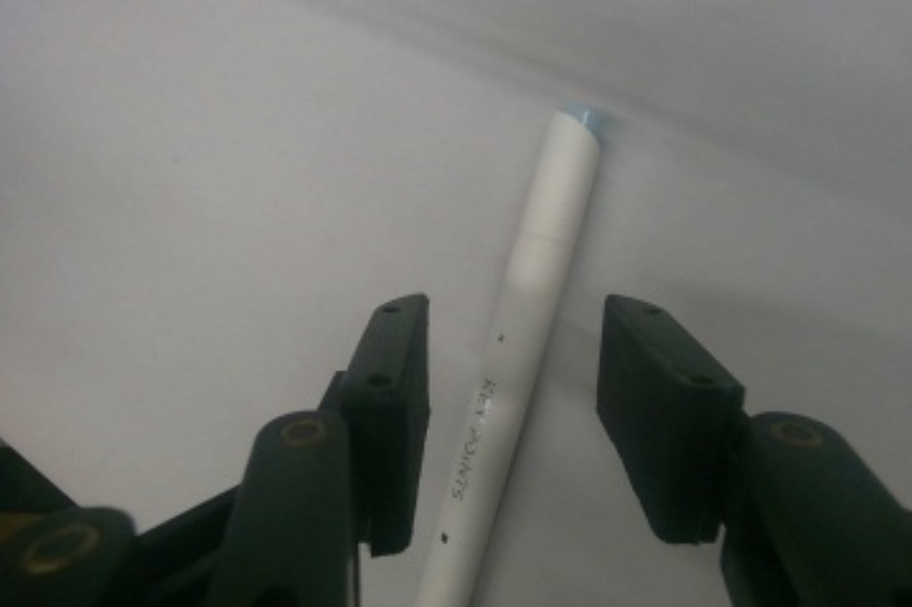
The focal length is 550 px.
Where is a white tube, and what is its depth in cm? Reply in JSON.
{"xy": [560, 186], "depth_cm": 11.5}
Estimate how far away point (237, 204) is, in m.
0.15
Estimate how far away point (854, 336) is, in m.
0.11
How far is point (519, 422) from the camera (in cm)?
12.4
